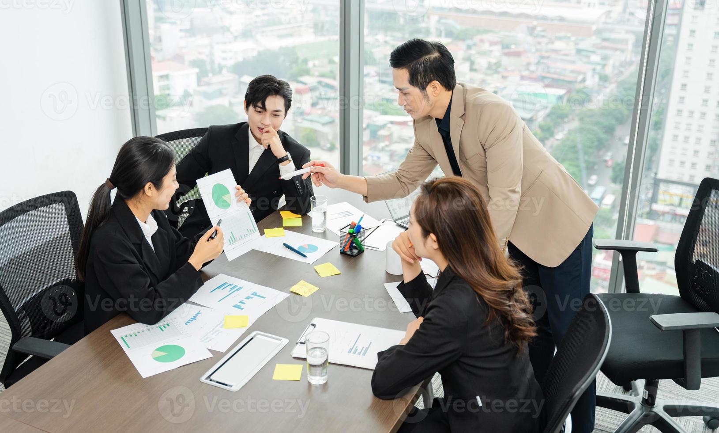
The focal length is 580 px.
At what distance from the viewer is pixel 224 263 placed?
2363 millimetres

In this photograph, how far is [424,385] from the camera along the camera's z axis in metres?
1.74

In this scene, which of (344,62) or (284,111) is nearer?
(284,111)

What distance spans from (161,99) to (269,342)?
325 cm

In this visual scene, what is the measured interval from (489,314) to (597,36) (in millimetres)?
2136

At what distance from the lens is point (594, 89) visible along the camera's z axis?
3.16 meters

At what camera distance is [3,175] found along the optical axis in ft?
12.3

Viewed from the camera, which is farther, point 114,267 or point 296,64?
point 296,64

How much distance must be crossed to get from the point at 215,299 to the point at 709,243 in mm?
2008

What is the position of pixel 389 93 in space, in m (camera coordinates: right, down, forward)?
(0.20, -0.83, 3.92)

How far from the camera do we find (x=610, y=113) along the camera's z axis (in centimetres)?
314

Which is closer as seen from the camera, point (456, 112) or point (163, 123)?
point (456, 112)

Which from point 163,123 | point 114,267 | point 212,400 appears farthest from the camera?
point 163,123

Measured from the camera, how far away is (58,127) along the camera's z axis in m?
4.05

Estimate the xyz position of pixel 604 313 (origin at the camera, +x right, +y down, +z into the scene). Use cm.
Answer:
(67, 26, 157)

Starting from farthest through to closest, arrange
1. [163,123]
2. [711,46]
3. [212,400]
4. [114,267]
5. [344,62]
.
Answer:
[163,123], [344,62], [711,46], [114,267], [212,400]

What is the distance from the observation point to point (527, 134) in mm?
2402

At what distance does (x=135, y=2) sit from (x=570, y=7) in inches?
120

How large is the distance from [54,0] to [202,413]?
3.45 meters

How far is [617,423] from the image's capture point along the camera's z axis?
8.79 ft

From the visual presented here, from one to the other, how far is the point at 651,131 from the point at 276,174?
2.00 metres

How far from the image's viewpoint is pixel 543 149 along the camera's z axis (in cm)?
240

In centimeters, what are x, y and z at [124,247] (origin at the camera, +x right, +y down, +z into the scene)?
(-82, 11, 203)
